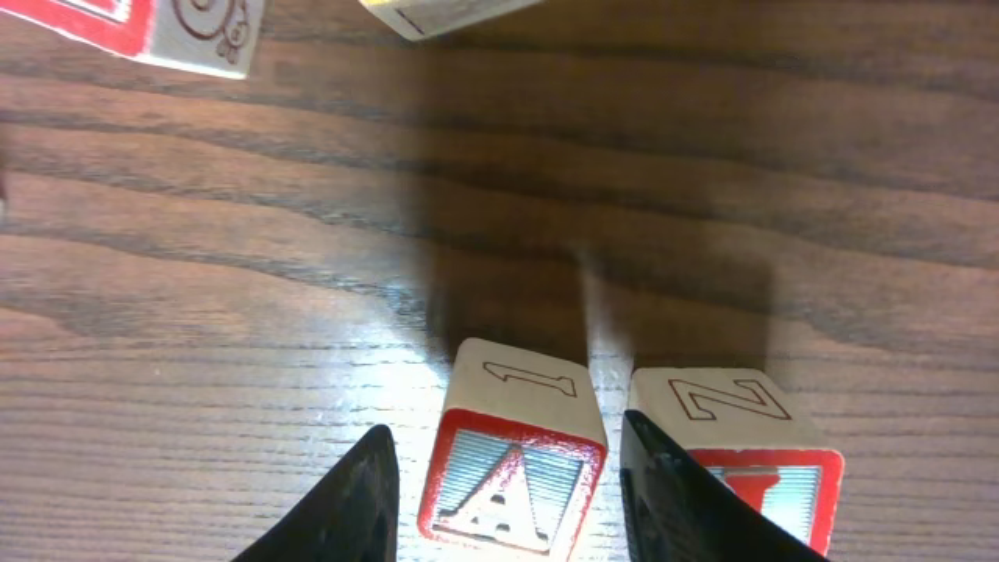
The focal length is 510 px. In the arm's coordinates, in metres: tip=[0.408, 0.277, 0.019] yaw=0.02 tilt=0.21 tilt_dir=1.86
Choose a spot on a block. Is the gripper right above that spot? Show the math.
Block: at (519, 455)
Where the gripper would land: (493, 464)
Error right in the picture ≈ 0.005 m
Error up in the picture ≈ 0.006 m
Picture right, in the arm's axes = (cos(yaw), sin(yaw)) = (cos(0.02), sin(0.02)) = (1.000, 0.020)
Picture up, in the arm's axes = (-sin(yaw), cos(yaw)) = (-0.020, 1.000)
Move = error right × picture right + error up × picture up = 0.005 × (1.000, 0.020) + 0.006 × (-0.020, 1.000) = (0.005, 0.006) m
Target = tip + move = (0.408, 0.277) + (0.005, 0.006) = (0.413, 0.283) m
Distance to move = √(0.005² + 0.006²) = 0.008 m
Lined up (within 0.02 m)? 0.008 < 0.02, so yes
